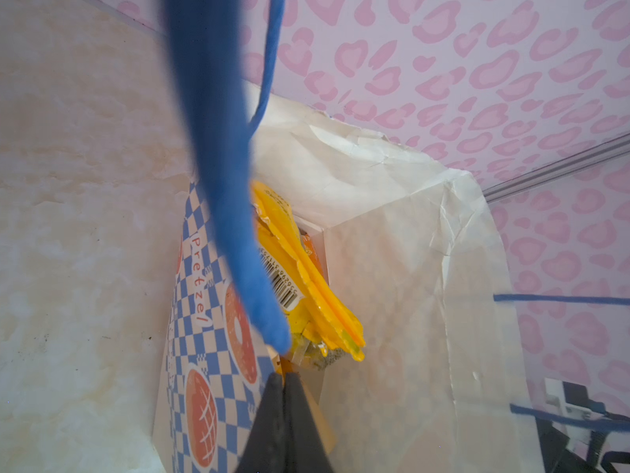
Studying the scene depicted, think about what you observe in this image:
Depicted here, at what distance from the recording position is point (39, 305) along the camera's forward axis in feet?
0.775

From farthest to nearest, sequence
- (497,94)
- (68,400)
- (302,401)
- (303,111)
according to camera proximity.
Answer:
(497,94) > (68,400) > (303,111) > (302,401)

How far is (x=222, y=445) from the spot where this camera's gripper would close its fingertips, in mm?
49

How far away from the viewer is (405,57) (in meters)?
0.494

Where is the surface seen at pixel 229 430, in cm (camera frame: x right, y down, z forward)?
(-3.7, 7.7, 10.8)

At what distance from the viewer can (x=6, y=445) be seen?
20.1 centimetres

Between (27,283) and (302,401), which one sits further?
(27,283)

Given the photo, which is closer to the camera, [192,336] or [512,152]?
[192,336]

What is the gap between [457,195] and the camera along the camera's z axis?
0.814ft

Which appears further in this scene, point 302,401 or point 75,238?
point 75,238

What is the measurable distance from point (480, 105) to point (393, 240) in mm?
480

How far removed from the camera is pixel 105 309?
0.269 m

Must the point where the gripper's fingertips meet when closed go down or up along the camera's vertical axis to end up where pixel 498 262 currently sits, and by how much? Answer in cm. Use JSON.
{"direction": "up", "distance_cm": 3.1}

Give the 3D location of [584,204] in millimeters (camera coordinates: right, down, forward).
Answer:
(657, -73, 746)

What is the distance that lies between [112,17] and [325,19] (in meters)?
0.326

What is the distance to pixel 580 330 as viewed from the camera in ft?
2.334

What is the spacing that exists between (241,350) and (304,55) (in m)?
0.505

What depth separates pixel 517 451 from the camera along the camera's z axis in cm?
19.3

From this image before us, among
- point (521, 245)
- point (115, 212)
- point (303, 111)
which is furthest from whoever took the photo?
point (521, 245)

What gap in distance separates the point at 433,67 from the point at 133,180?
0.539 m

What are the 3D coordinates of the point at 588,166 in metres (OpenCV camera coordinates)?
(0.664, -0.162, 0.744)

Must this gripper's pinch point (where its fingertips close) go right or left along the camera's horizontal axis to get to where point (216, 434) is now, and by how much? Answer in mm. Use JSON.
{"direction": "left", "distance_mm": 33}

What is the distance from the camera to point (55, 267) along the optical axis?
0.251m

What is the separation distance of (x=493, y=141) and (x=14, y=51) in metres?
0.892

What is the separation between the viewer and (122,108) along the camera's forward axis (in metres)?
0.336

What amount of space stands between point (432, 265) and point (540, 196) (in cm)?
76.0

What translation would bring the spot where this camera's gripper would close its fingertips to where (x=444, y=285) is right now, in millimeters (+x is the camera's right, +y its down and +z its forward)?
(128, -9, 164)
